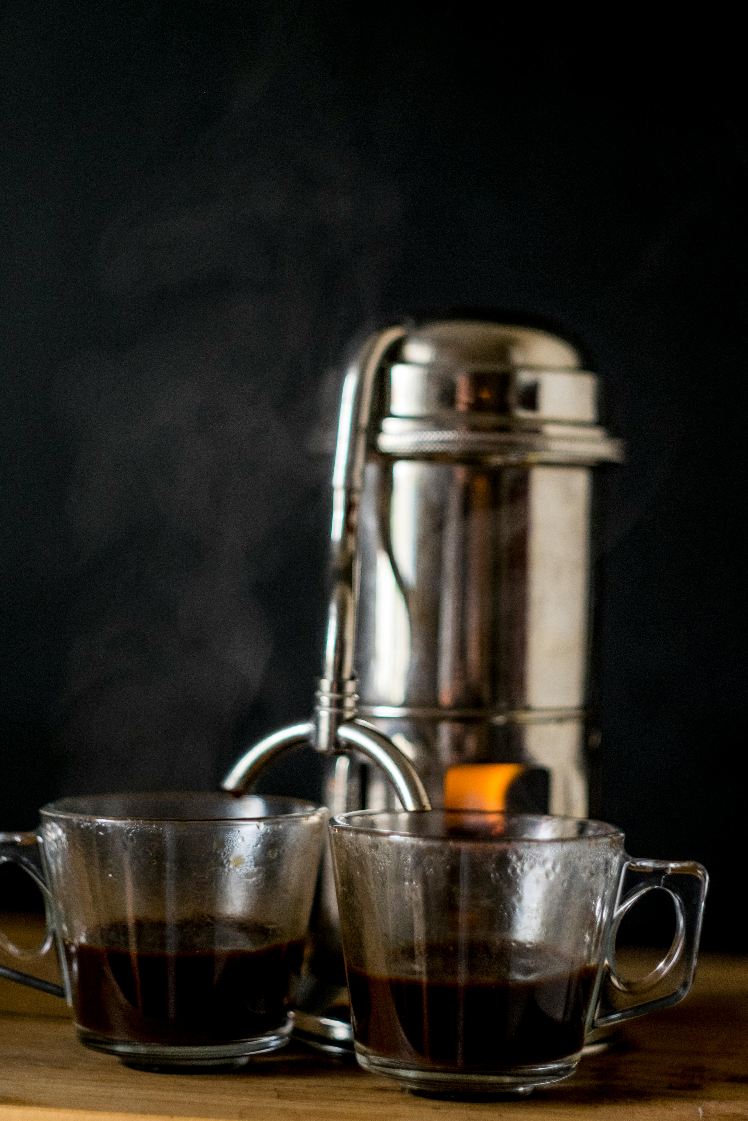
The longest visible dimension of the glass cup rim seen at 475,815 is 80 mm.
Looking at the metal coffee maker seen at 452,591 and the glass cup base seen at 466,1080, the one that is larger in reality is the metal coffee maker.
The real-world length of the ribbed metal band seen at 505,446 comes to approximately 75 mm.
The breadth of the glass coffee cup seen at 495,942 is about 95 mm.
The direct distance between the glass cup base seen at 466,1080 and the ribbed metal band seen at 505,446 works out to 186 mm.
